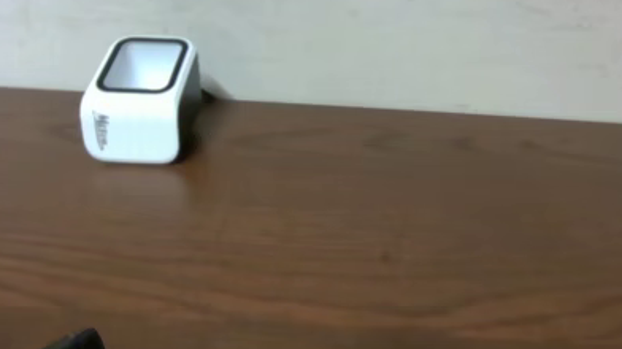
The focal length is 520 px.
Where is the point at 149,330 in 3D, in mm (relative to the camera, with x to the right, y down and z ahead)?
(-97, 95, 321)

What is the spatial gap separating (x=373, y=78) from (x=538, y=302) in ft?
1.10

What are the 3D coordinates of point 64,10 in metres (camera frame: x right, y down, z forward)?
(-0.271, -0.181, 0.596)

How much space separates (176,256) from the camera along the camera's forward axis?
383 mm

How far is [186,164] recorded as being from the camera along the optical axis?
1.640 ft

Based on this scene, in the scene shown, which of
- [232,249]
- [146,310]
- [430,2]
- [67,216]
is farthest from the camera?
[430,2]

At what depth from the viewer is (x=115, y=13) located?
1.938ft

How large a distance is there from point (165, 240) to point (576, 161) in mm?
398

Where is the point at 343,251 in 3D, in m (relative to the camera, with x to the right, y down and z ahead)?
(0.025, 0.058, 0.384)

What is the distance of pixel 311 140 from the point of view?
0.54 metres

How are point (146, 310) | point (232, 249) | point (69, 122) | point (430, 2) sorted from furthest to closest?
point (69, 122) > point (430, 2) > point (232, 249) > point (146, 310)

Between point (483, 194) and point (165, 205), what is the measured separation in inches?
10.80

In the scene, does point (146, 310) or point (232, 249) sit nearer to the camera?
point (146, 310)

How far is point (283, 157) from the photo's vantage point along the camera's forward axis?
1.666 feet

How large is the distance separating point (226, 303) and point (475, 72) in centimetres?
39.1

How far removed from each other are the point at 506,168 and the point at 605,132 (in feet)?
0.54

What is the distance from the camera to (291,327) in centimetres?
32.0

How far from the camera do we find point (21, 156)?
1.689ft

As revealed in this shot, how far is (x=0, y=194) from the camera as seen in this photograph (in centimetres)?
45.9

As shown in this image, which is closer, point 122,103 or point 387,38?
point 122,103

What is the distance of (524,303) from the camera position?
13.02 inches

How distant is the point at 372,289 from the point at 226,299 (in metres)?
0.10

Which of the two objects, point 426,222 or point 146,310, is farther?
point 426,222
